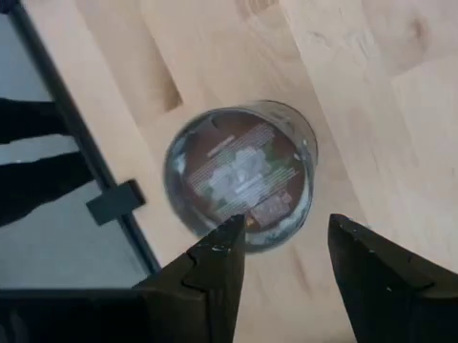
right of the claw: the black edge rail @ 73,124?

No.

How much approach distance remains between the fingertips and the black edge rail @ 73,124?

18.5 cm.

